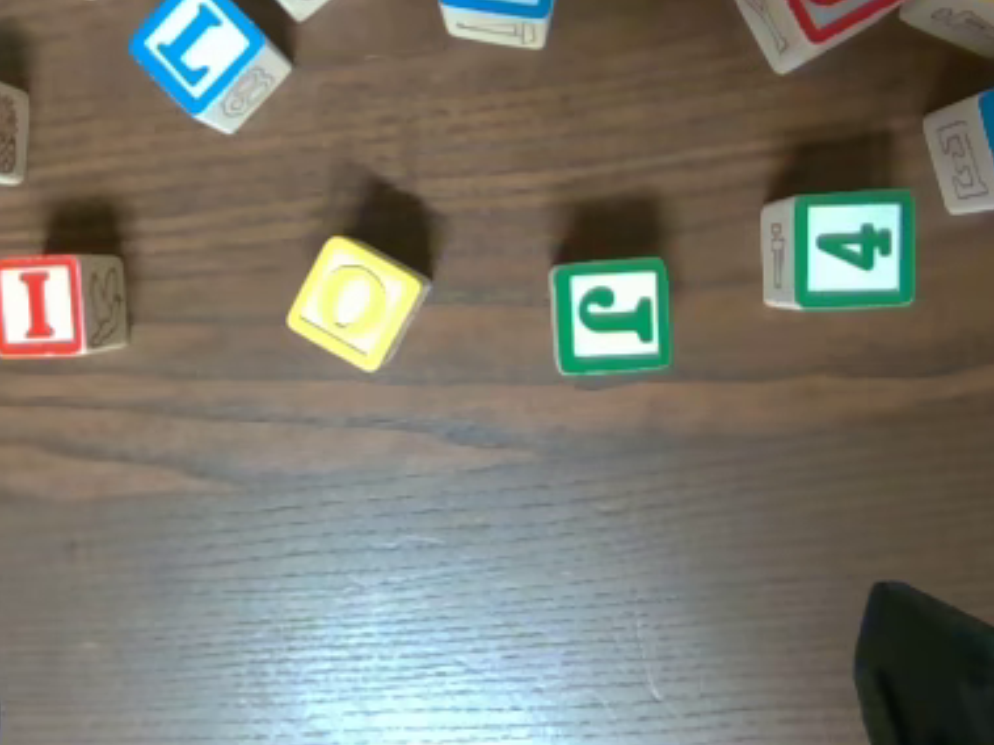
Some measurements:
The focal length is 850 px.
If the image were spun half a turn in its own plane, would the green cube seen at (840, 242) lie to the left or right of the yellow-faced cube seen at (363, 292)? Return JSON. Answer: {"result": "left"}
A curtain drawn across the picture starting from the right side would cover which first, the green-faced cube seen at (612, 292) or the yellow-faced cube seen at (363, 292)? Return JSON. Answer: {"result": "the green-faced cube"}
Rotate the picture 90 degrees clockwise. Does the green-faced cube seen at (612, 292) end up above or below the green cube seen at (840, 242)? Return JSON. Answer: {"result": "above"}
